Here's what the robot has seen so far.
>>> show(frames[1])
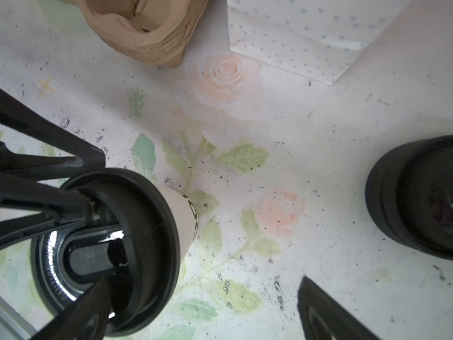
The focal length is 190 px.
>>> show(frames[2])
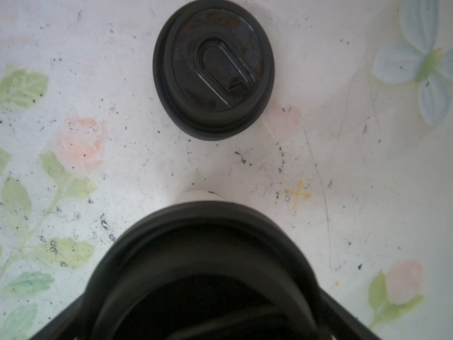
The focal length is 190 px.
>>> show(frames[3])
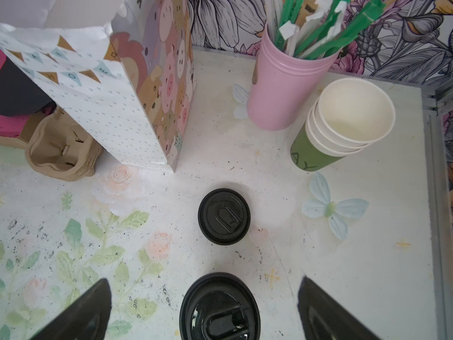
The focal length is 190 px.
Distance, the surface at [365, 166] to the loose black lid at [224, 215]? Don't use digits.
two hundred eighty-eight millimetres

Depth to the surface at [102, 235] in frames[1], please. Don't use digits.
eighty-seven millimetres

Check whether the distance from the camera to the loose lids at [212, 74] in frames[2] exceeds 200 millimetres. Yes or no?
no

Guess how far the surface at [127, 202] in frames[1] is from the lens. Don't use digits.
ninety-two millimetres

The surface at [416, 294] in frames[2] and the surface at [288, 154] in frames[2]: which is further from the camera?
the surface at [416, 294] in frames[2]

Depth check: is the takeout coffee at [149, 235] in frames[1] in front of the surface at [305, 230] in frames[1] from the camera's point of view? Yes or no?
yes

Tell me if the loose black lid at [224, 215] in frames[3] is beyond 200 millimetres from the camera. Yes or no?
yes

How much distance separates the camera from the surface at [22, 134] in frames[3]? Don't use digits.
three hundred eight millimetres

